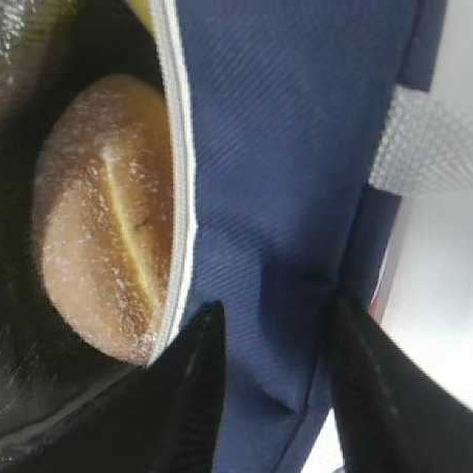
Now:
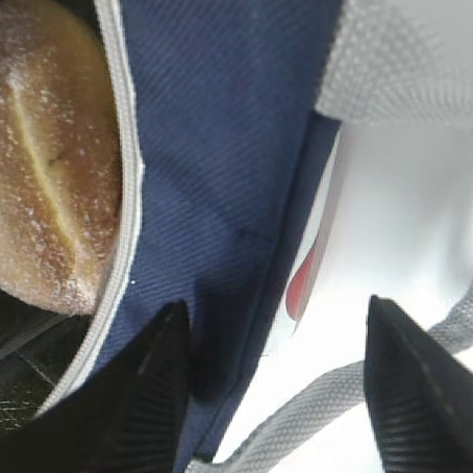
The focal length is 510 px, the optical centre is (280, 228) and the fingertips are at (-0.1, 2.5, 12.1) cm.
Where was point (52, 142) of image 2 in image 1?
[139, 209]
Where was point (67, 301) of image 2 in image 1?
[142, 354]
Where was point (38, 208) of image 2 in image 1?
[122, 268]
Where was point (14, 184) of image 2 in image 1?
[103, 246]
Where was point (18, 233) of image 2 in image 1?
[104, 291]
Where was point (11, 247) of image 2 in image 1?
[98, 303]
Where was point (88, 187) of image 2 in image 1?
[168, 249]
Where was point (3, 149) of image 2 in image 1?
[95, 215]
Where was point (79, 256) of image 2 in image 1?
[157, 313]
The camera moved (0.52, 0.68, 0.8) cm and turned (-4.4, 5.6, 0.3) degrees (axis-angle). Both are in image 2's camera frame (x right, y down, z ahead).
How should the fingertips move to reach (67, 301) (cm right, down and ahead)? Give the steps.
Match in image 1: (142, 354)
Lens distortion: small
Without the rotation = (142, 354) rotated by (4.4, -5.6, -0.3) degrees = (90, 317)
Parallax in x = 90 - 67 = 23 px
Pixels from centre = 90 - 280 = -190 px
Depth = (focal length * move right - pixels from centre * move ahead) / parallax = (510 * 0.52 - (-190) * 0.8) / 23 = (265.2 - (-152)) / 23 = 417.2 / 23 = 18.1 cm
Right of the camera = (x - centre x) * depth / focal length = (67 - 280) * 18.1 / 510 = -7.6 cm
Down from the camera = (y - centre y) * depth / focal length = (301 - 228) * 18.1 / 510 = 2.6 cm
Offset = (right, down, depth) - fingertips = (-7.6, 2.6, 18.1) - (-0.1, 2.5, 12.1) = (-7.5, 0.1, 6.0) cm
Is that point where the fingertips would close? no
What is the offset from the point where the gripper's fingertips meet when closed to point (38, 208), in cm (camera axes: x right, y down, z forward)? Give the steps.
Match in image 1: (122, 268)
Lens distortion: small
Without the rotation = (122, 268) rotated by (4.4, -5.6, -0.3) degrees = (66, 230)
Parallax in x = 66 - 38 = 28 px
Pixels from centre = 66 - 280 = -214 px
Depth = (focal length * move right - pixels from centre * move ahead) / parallax = (510 * 0.52 - (-214) * 0.8) / 28 = (265.2 - (-171.2)) / 28 = 436.4 / 28 = 15.6 cm
Right of the camera = (x - centre x) * depth / focal length = (38 - 280) * 15.6 / 510 = -7.4 cm
Down from the camera = (y - centre y) * depth / focal length = (208 - 228) * 15.6 / 510 = -0.6 cm
Offset = (right, down, depth) - fingertips = (-7.4, -0.6, 15.6) - (-0.1, 2.5, 12.1) = (-7.3, -3.1, 3.5) cm
Is that point where the fingertips would close? no
